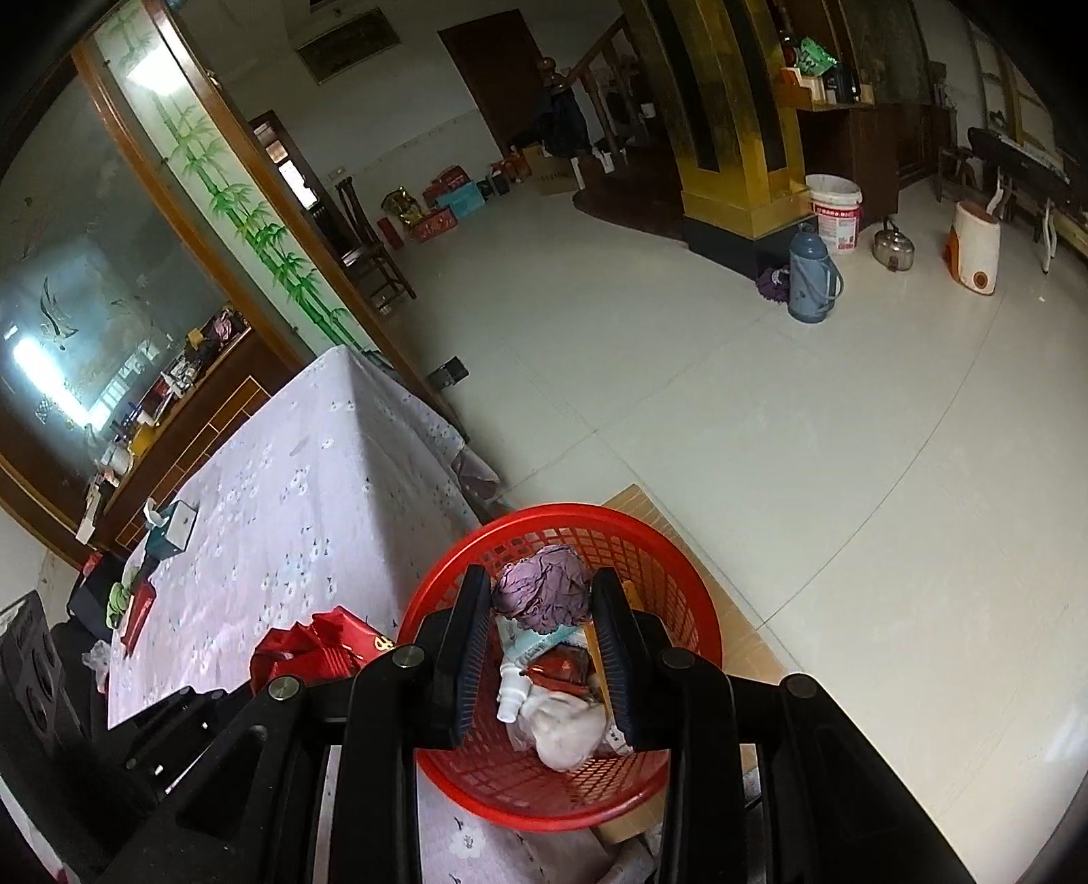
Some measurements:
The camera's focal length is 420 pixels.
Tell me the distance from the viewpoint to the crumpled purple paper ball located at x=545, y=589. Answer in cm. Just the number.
11.6
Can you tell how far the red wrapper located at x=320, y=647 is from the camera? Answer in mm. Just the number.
151
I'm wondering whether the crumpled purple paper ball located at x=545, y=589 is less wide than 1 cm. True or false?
false
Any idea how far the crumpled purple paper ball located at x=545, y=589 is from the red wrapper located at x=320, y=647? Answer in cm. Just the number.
10.9
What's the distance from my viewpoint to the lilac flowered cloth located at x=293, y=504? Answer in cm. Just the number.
46.8
